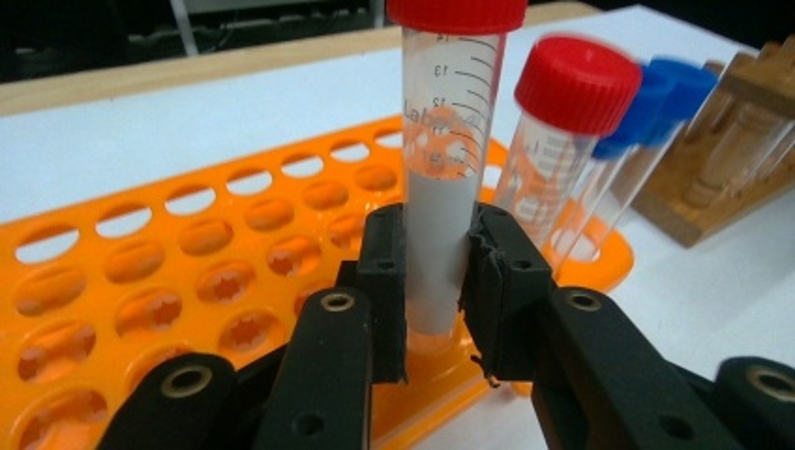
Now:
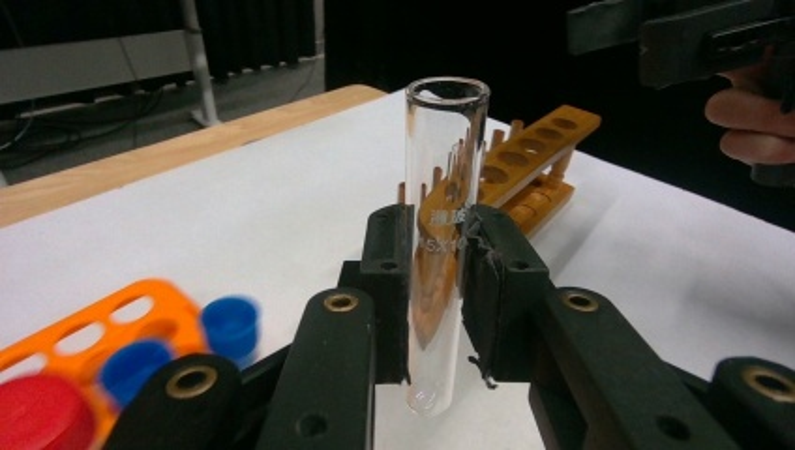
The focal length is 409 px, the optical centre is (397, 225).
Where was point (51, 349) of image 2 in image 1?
[370, 141]
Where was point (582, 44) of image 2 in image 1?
out of view
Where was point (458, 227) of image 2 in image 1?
moved
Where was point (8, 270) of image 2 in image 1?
[285, 101]
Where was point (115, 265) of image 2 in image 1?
[369, 113]
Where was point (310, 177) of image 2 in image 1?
hidden
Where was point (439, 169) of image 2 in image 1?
moved
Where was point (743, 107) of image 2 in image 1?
out of view
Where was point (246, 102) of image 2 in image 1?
hidden
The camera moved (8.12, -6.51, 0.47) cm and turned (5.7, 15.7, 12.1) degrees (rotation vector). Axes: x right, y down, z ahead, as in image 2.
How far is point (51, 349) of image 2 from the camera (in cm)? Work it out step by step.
Match in image 1: (370, 141)
Lens distortion: small
Without the rotation = (370, 141) rotated by (-5.7, -15.7, -12.1) degrees = (240, 199)
Shift in x = 240 - 51 = 189 px
Pixels from centre = 240 - 397 = -157 px
Depth = (focal length * move right - pixels from centre * move ahead) / shift = (409 * 8.12 - (-157) * 0.47) / 189 = (3321.08 - (-73.79)) / 189 = 3394.87 / 189 = 18.0 cm
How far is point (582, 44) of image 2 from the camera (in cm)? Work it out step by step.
Match in image 1: out of view, so can't triangulate
Depth ~ 24.3 cm
